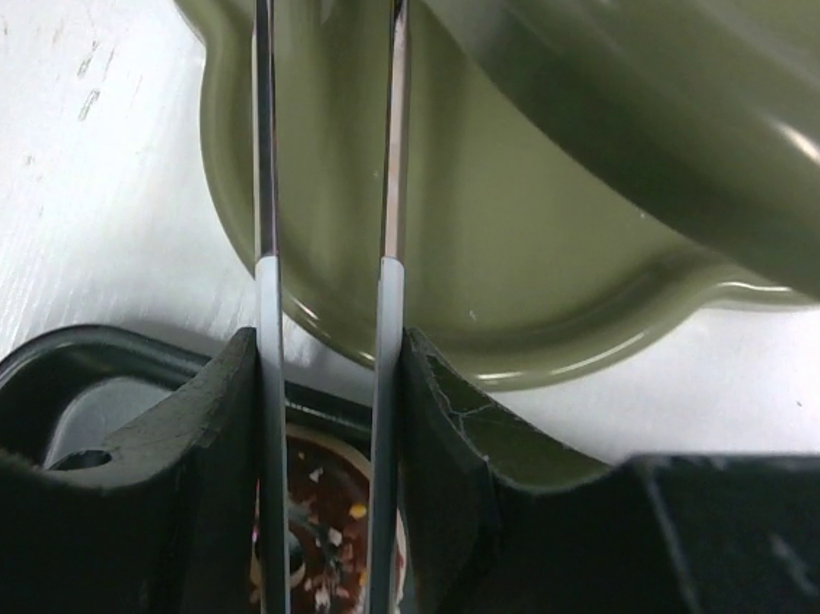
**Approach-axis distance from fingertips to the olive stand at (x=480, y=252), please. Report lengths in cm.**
Roughly 3.8 cm ahead of the tips.

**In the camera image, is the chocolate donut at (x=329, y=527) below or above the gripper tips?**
The chocolate donut at (x=329, y=527) appears below the gripper tips in the camera image.

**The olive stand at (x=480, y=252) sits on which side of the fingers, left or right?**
Should be right.

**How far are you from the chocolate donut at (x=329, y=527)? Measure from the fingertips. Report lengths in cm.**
Looks like 4.7 cm.

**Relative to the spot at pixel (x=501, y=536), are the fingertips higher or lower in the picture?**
The fingertips are higher in the picture.

